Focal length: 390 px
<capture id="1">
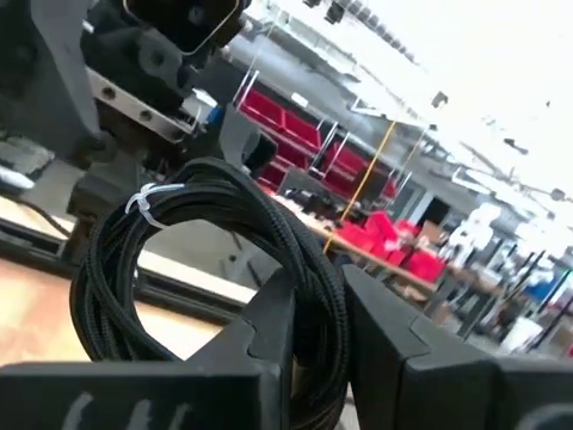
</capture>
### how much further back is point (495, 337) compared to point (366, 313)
12.6 ft.

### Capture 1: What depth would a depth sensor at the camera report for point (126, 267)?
0.4 ft.

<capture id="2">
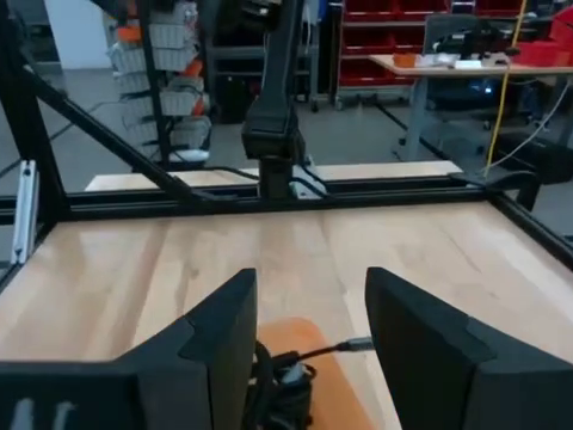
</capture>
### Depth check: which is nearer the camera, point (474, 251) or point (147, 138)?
Point (474, 251).

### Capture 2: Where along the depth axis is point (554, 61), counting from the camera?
7.1 ft.

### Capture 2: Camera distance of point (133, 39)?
6.7 ft.

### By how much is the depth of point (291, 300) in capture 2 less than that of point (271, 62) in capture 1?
10.9 ft.

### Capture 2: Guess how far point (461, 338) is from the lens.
0.2 ft.

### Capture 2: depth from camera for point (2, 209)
1.9 ft.

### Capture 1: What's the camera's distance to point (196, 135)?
0.7 ft.

